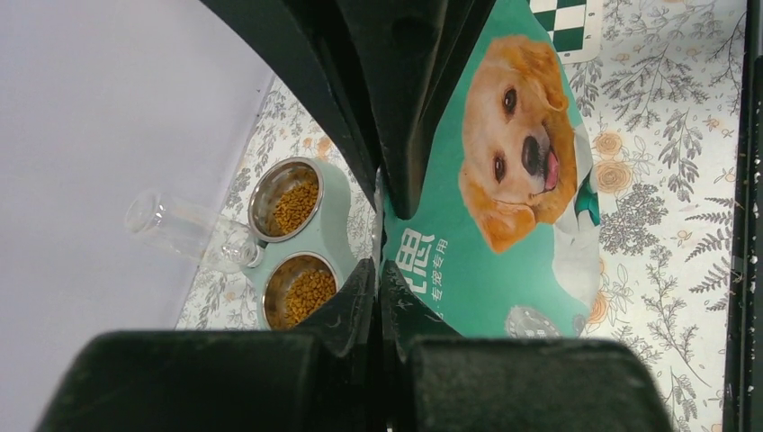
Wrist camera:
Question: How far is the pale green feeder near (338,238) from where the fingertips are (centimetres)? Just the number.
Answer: 38.9

